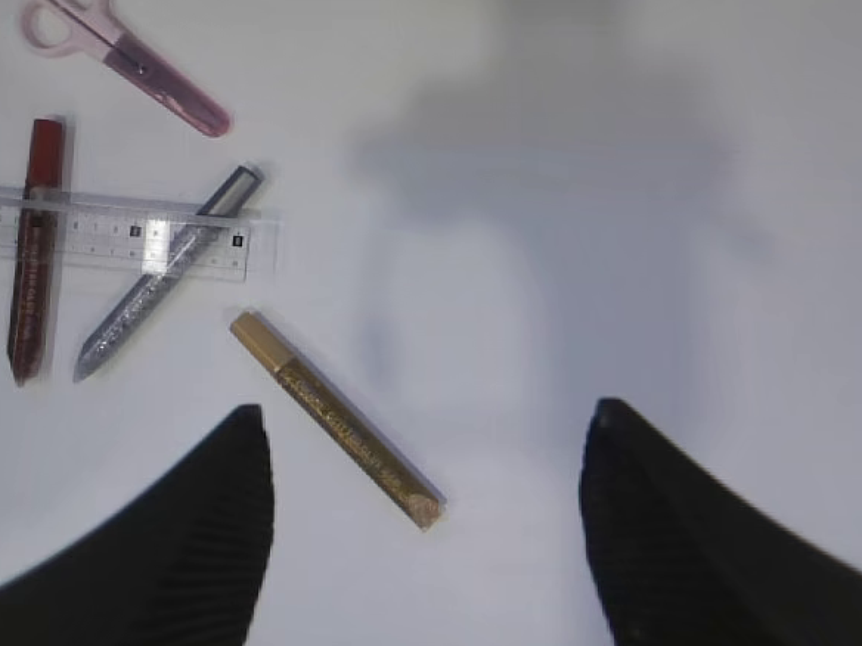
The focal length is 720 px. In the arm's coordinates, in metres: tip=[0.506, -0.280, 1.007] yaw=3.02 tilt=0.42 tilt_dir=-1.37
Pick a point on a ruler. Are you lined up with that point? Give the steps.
Ruler: at (107, 232)
Going straight down, the gripper lands at: (479, 310)
Error right in the image ≈ -0.176 m
Error up in the image ≈ 0.037 m
Image right, in the arm's axes = (cos(yaw), sin(yaw)) = (cos(3.02), sin(3.02)) = (-0.993, 0.121)
Image up, in the arm's axes = (-sin(yaw), cos(yaw)) = (-0.121, -0.993)
Move = error right × image right + error up × image up = -0.176 × (-0.993, 0.121) + 0.037 × (-0.121, -0.993) = (0.170, -0.058) m
New position = tip + move = (0.506, -0.280) + (0.170, -0.058) = (0.676, -0.338) m
Distance to move = √(0.170² + (-0.058)²) = 0.180 m
Lined up (within 0.02 m)? 0.180 ≥ 0.02, so no
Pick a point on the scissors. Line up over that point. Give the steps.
Scissors: at (96, 33)
Going straight down, the gripper lands at: (479, 310)
Error right in the image ≈ -0.190 m
Error up in the image ≈ 0.137 m
Image right, in the arm's axes = (cos(yaw), sin(yaw)) = (cos(3.02), sin(3.02)) = (-0.993, 0.121)
Image up, in the arm's axes = (-sin(yaw), cos(yaw)) = (-0.121, -0.993)
Move = error right × image right + error up × image up = -0.190 × (-0.993, 0.121) + 0.137 × (-0.121, -0.993) = (0.172, -0.159) m
New position = tip + move = (0.506, -0.280) + (0.172, -0.159) = (0.678, -0.439) m
Distance to move = √(0.172² + (-0.159)²) = 0.234 m
Lined up already (within 0.02 m)? 0.234 ≥ 0.02, so no
